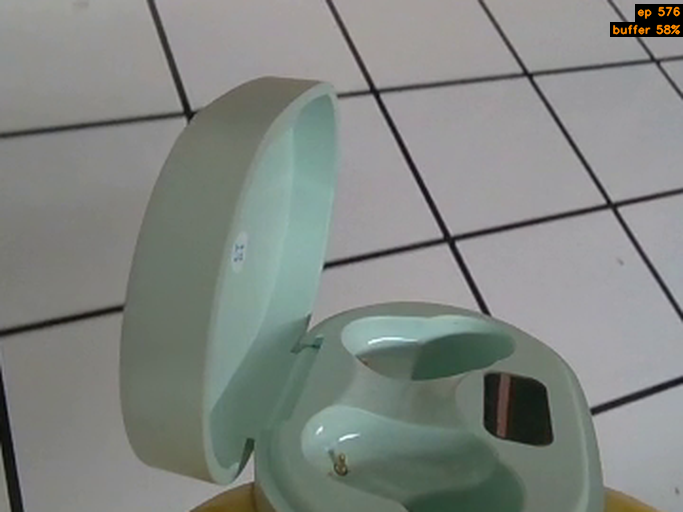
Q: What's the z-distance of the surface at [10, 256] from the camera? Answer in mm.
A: 315
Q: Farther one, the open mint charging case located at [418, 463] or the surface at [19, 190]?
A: surface at [19, 190]
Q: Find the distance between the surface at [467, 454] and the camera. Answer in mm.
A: 84
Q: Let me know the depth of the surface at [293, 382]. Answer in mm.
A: 95
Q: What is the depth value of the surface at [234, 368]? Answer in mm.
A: 98
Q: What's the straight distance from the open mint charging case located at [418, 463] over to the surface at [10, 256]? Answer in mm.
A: 270
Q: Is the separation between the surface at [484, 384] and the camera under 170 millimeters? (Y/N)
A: Y.
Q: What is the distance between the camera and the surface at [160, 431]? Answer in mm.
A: 83
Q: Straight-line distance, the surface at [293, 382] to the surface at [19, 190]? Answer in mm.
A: 276
